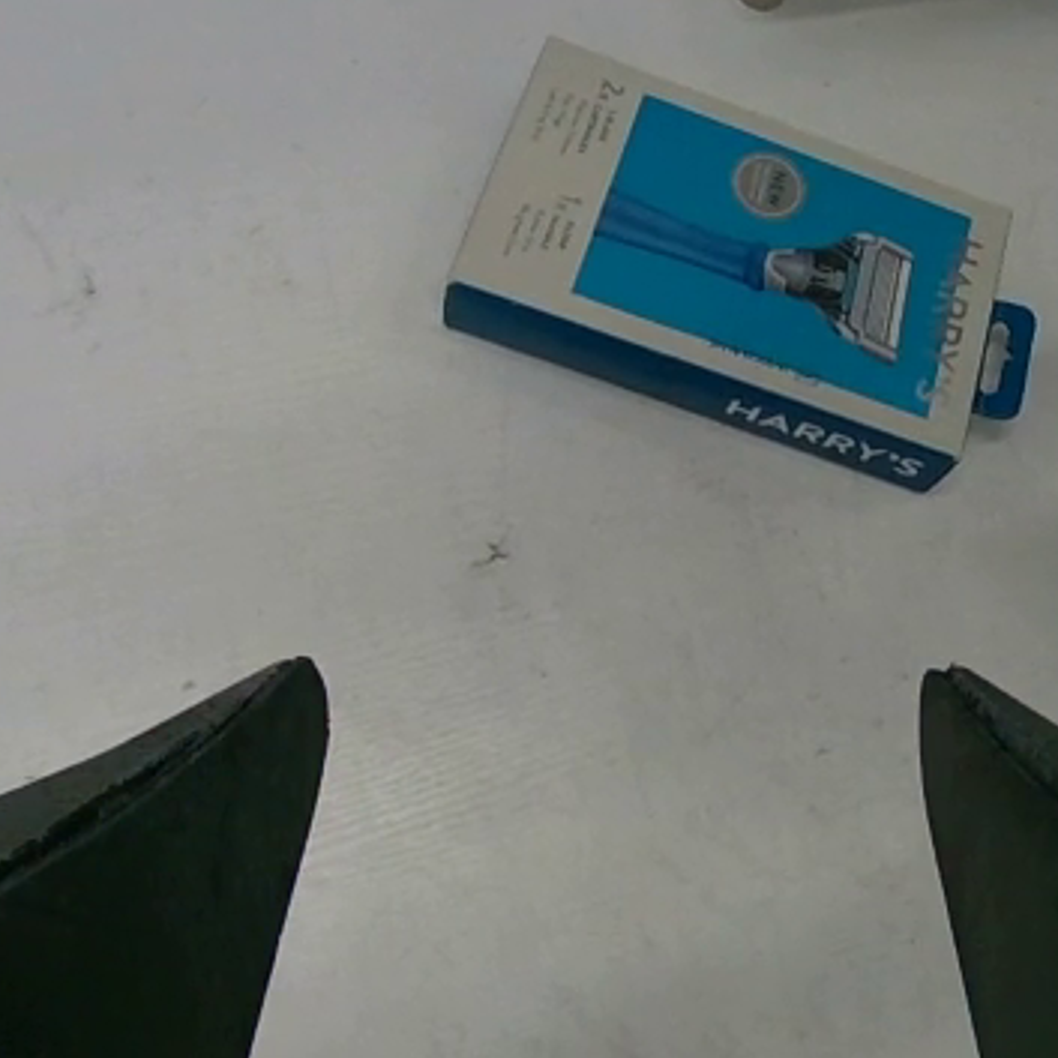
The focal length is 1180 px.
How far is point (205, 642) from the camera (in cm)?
37.9
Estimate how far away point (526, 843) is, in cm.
38.0
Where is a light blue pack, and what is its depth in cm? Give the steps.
Pixel: (666, 244)
Opposite edges: (490, 178), (1024, 378)
Apparent span = √((1024 − 490)² + (378 − 178)²) = 570 px
True span ≈ 21.0 cm
Depth = focal length × true span / apparent span = 1180 × 21.0 / 570 = 43.5 cm
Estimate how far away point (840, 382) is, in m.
0.413
